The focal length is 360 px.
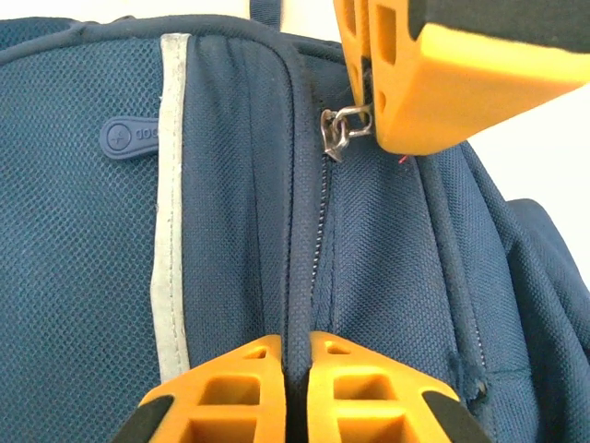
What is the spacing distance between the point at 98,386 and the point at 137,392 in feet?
0.044

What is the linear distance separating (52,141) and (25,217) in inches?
1.12

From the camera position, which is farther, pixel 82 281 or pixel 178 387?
pixel 82 281

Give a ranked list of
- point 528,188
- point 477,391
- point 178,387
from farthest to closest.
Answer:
point 528,188 → point 477,391 → point 178,387

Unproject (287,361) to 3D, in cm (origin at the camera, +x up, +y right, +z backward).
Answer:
(-2.9, -0.1, -7.5)

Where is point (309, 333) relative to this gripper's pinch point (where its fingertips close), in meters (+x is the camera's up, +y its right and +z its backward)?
(0.010, 0.002, 0.013)

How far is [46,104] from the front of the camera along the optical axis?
0.133 m

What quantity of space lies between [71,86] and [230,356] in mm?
118

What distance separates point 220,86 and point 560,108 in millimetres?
203

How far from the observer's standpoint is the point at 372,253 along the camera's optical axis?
10.9 cm

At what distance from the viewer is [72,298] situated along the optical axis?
116 millimetres

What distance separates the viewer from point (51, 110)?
132mm

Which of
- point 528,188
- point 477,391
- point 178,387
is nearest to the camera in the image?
point 178,387

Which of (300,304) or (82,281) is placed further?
(82,281)

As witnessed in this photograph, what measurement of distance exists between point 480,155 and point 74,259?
0.209m

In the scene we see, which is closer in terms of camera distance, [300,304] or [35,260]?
[300,304]

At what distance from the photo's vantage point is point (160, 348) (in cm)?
10.9

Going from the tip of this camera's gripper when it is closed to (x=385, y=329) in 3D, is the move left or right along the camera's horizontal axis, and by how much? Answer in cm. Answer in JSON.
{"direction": "right", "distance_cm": 2.4}

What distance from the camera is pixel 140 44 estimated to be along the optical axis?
0.133m

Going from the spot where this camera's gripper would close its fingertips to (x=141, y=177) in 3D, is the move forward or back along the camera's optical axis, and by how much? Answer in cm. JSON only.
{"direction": "forward", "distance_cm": 2.9}

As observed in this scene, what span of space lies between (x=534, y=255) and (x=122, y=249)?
138 mm

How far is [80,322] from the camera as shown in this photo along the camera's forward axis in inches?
4.50

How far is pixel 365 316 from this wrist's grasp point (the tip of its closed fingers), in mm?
23

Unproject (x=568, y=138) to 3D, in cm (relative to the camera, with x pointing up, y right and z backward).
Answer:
(4.7, 15.9, -20.5)

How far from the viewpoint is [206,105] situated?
0.408ft

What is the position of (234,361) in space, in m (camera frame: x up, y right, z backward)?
(-0.029, -0.012, -0.075)

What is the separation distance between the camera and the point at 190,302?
0.365 ft
